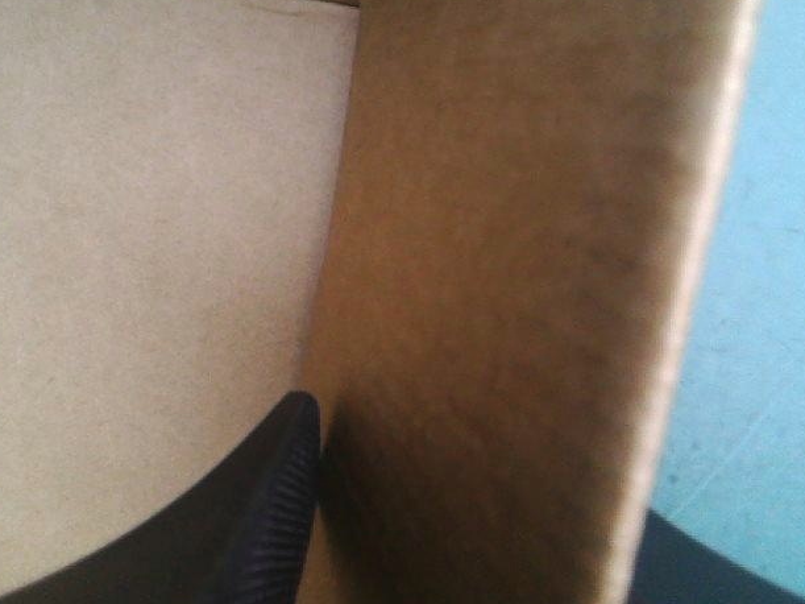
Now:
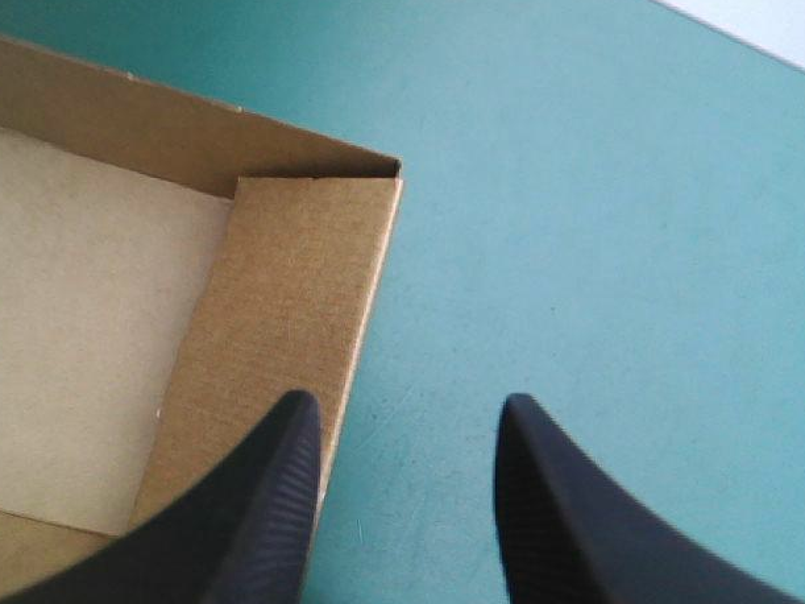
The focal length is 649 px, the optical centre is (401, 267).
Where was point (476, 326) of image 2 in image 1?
out of view
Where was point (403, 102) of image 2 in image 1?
out of view
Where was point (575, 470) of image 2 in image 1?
on the gripper
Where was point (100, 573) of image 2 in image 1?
on the gripper
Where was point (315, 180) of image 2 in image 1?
out of view
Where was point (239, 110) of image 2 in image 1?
out of view
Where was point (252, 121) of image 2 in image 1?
out of view
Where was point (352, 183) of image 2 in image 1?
out of view
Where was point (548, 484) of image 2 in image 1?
on the gripper
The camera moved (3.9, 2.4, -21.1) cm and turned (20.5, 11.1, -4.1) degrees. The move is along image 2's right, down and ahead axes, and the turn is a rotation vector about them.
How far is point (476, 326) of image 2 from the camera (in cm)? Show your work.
In image 1: out of view, so can't triangulate
Estimated depth ≈ 36.5 cm
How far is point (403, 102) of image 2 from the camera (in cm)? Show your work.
In image 1: out of view, so can't triangulate
Estimated depth ≈ 38.7 cm
